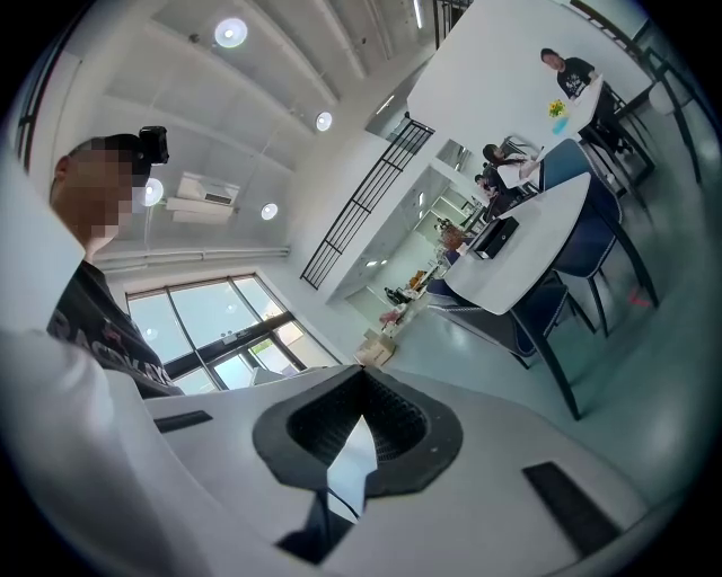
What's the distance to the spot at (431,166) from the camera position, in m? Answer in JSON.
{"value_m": 3.791}
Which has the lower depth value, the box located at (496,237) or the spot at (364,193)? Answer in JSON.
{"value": "box located at (496,237)"}
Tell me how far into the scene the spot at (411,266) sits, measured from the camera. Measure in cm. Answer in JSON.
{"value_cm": 644.8}
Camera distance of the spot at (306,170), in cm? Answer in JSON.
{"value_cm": 476.1}
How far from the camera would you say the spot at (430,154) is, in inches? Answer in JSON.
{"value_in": 146.5}
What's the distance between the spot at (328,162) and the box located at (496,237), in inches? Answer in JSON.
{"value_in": 216.2}
